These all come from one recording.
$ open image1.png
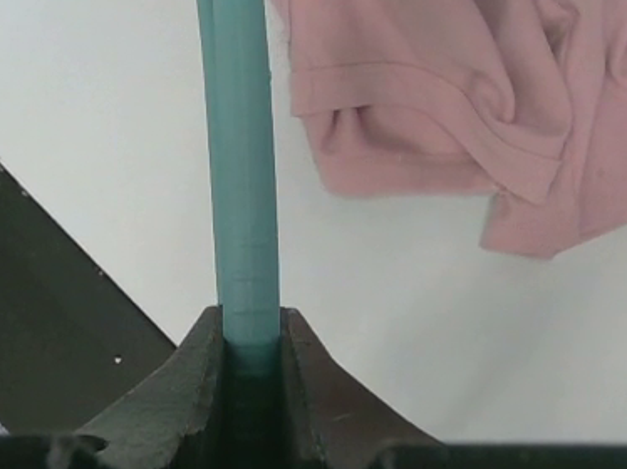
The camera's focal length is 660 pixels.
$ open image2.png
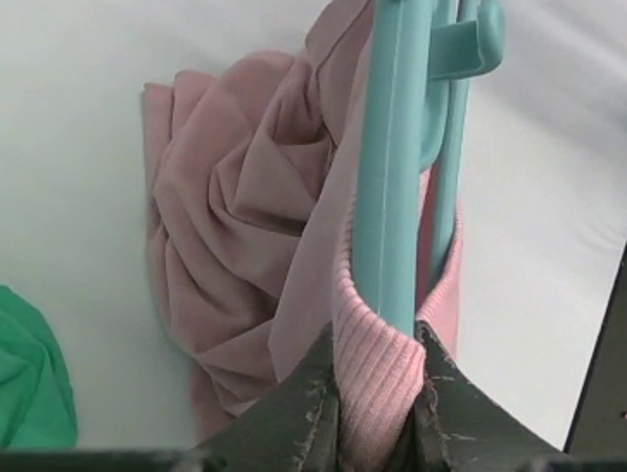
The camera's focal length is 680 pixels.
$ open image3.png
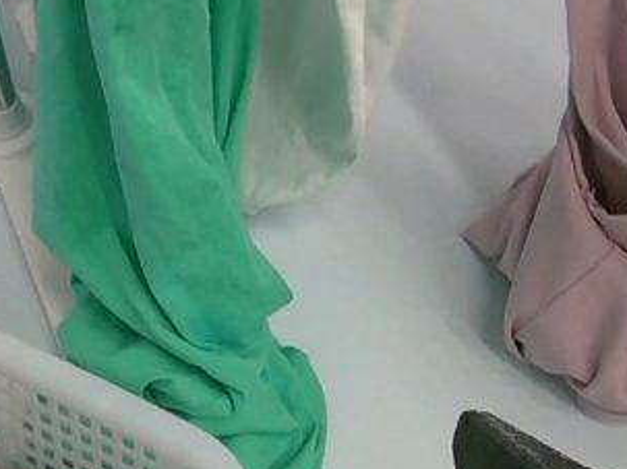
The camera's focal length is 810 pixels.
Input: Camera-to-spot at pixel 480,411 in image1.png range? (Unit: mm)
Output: 387 mm.
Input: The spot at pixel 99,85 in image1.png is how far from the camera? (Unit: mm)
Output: 434 mm.
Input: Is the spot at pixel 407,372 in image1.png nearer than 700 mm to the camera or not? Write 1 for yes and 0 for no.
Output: 1
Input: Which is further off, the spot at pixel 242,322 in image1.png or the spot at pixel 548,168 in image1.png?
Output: The spot at pixel 548,168 in image1.png.
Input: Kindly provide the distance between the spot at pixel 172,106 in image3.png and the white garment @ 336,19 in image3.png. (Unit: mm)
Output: 133 mm.
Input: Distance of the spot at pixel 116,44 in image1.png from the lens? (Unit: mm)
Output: 435 mm.
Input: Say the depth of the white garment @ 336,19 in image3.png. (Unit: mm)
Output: 414 mm.
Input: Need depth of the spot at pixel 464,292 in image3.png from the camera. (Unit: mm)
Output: 497 mm.
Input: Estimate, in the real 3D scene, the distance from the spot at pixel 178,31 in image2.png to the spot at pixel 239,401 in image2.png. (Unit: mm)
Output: 262 mm.
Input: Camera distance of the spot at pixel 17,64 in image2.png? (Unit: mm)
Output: 447 mm.
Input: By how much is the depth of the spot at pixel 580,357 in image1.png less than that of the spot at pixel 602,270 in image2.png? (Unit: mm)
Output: 80 mm.
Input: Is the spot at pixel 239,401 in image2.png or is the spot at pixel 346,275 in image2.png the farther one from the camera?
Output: The spot at pixel 239,401 in image2.png.
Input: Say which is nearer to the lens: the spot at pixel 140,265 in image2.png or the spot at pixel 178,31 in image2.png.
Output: The spot at pixel 140,265 in image2.png.
